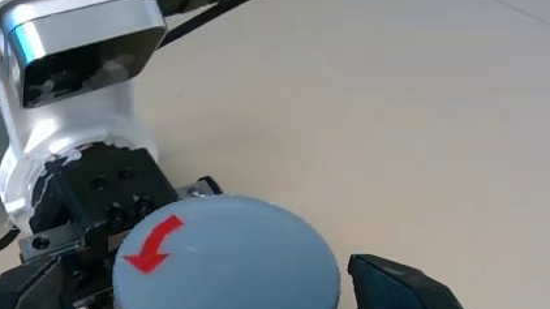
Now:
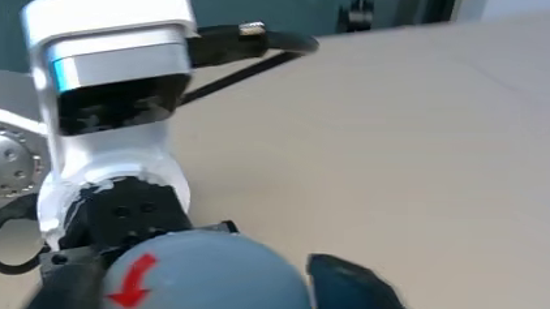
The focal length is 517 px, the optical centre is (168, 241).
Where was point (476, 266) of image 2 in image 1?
[475, 192]
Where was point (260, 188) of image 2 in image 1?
[242, 139]
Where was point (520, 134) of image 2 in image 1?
[519, 48]
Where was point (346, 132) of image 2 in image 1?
[330, 70]
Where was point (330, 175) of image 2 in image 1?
[315, 117]
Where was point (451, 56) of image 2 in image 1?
out of view
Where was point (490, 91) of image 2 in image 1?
[485, 8]
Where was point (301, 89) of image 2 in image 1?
[282, 32]
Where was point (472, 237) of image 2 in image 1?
[470, 162]
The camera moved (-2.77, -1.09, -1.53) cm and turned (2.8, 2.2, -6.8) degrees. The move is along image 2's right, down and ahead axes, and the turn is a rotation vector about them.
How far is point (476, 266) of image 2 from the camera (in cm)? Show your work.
Match in image 1: (475, 192)
Lens distortion: small
Without the rotation = (475, 192) rotated by (-2.8, -2.2, 6.8) degrees = (450, 253)
Disparity in x = 450 - 476 = -26 px
Pixels from centre = 450 - 168 = 282 px
Depth = (focal length × move right - pixels from centre × move ahead) / disparity = (517 × (-2.77) - 282 × (-1.53)) / (-26) = (-1432.09 - (-431.46)) / (-26) = -1000.63 / (-26) = 38.5 cm
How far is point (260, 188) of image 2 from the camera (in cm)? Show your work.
Match in image 1: (242, 139)
Lens distortion: small
Without the rotation = (242, 139) rotated by (-2.8, -2.2, 6.8) degrees = (231, 174)
Disparity in x = 231 - 260 = -29 px
Pixels from centre = 231 - 168 = 63 px
Depth = (focal length × move right - pixels from centre × move ahead) / disparity = (517 × (-2.77) - 63 × (-1.53)) / (-29) = (-1432.09 - (-96.39)) / (-29) = -1335.7 / (-29) = 46.1 cm
